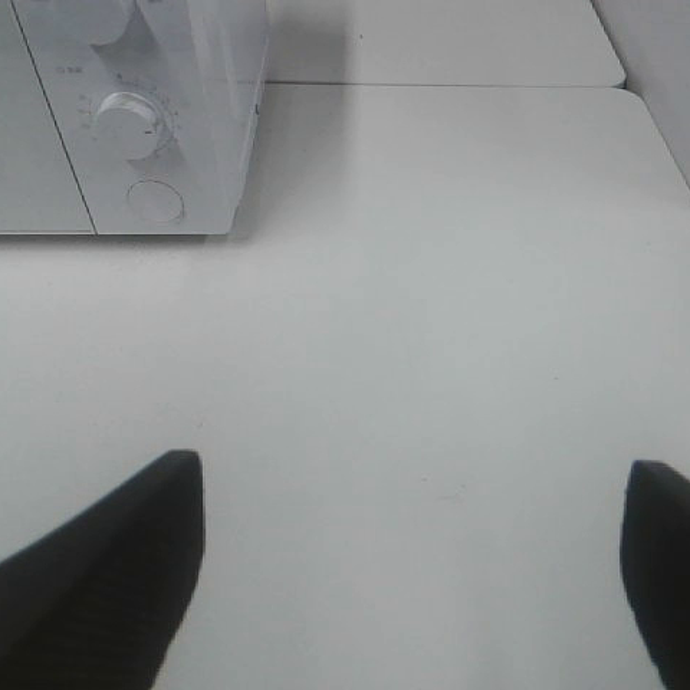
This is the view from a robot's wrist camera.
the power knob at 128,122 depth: 42 cm
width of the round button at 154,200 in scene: 4 cm
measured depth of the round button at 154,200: 48 cm
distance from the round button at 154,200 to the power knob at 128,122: 7 cm
